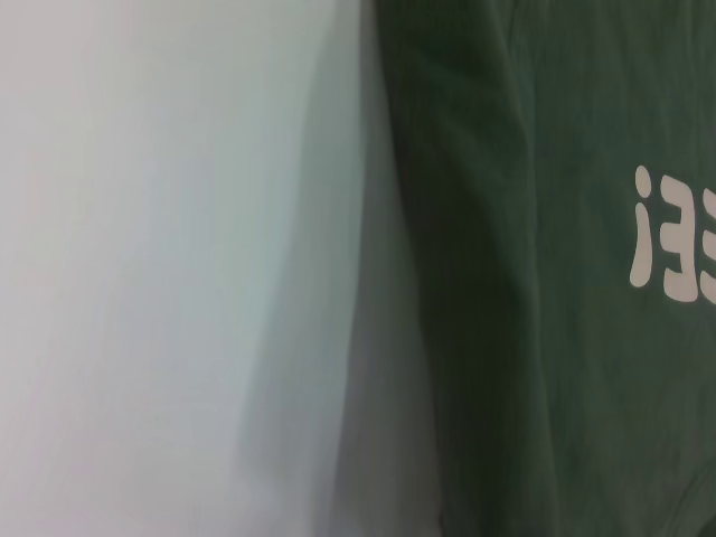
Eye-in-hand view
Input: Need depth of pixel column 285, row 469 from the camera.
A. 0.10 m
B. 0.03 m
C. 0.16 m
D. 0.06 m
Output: C.
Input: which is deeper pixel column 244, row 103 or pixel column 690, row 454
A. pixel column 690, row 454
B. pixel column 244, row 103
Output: A.
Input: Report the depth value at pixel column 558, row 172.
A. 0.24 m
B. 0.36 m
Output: A.
